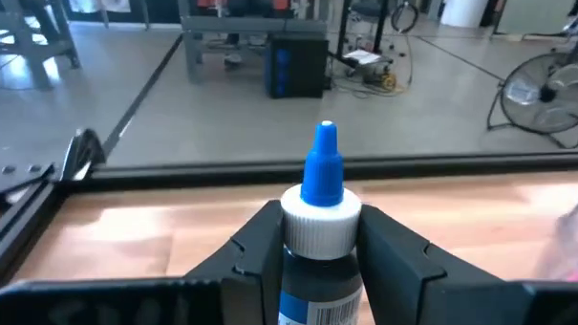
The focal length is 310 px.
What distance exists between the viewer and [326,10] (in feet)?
8.183

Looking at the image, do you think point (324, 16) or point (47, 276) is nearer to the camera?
point (47, 276)

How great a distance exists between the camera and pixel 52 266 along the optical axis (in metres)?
0.227

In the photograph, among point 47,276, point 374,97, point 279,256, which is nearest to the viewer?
point 279,256

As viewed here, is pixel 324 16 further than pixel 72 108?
Yes

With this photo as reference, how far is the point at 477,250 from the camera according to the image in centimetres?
33.9

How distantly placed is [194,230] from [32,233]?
12.4cm

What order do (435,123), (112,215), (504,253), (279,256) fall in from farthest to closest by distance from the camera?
(435,123)
(504,253)
(112,215)
(279,256)

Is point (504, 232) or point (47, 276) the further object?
point (504, 232)

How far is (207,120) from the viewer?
82.91 inches

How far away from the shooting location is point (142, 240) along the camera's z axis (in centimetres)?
26.2

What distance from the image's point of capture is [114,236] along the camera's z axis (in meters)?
0.259

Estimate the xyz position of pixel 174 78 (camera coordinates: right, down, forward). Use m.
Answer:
(-0.938, -0.684, 2.546)

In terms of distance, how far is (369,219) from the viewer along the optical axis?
9.2 centimetres

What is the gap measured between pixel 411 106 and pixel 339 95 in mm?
610

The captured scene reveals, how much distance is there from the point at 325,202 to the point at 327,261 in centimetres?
1.9

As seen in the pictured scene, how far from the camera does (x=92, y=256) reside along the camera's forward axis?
9.43 inches

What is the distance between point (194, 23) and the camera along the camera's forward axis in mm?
2509

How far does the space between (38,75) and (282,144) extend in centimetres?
193.3

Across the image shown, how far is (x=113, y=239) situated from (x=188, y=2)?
8.889 feet

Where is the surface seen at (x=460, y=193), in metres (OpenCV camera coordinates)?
(0.239, 0.043, 0.423)

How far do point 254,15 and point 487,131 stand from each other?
2031 mm

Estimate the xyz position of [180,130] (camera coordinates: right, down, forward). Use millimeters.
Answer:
(-681, -200, 1949)
